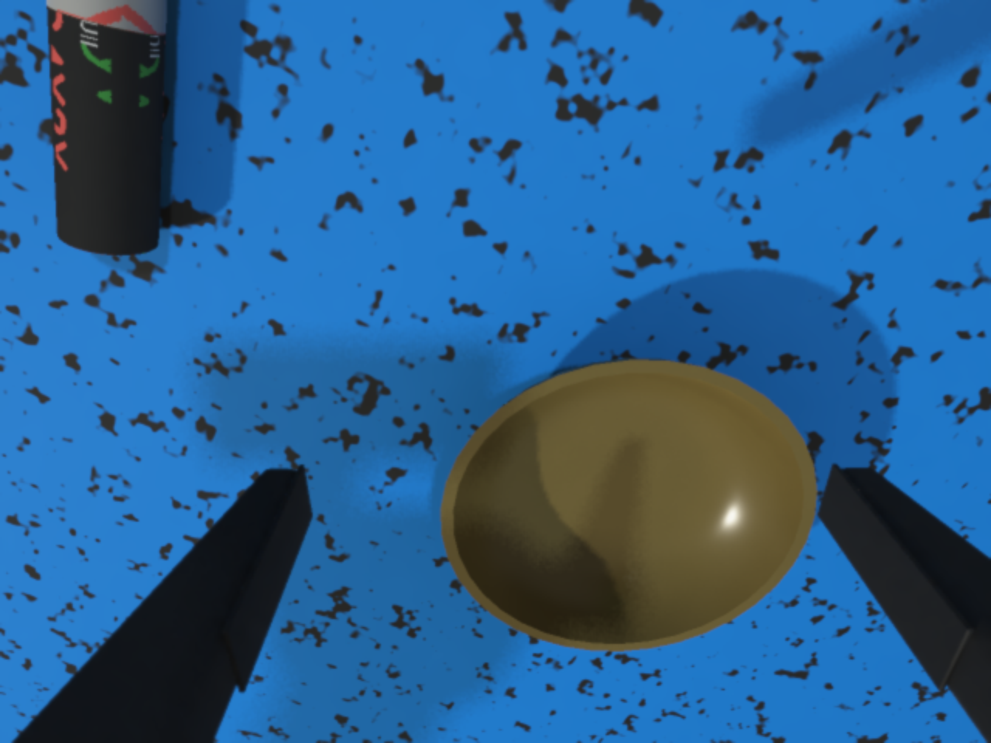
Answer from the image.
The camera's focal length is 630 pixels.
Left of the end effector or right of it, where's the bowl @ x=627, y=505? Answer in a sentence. With the gripper as reference, the bowl @ x=627, y=505 sits to the right.
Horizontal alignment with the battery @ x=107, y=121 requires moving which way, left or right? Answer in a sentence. To grasp the battery @ x=107, y=121, the jaws have to slide left.
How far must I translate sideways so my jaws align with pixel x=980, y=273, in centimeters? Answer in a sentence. The sideways correction needed to align the end effector with pixel x=980, y=273 is 10.1 centimeters to the right.
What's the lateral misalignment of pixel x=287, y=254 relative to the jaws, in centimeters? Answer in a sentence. The lateral move that lines the hand up with pixel x=287, y=254 is 5.7 centimeters to the left.
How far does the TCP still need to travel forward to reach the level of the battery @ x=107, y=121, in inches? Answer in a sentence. The approach depth from the fingertips to the battery @ x=107, y=121 is about 2.0 inches.
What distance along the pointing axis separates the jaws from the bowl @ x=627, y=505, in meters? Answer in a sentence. The approach depth from the fingertips to the bowl @ x=627, y=505 is about 0.064 meters.
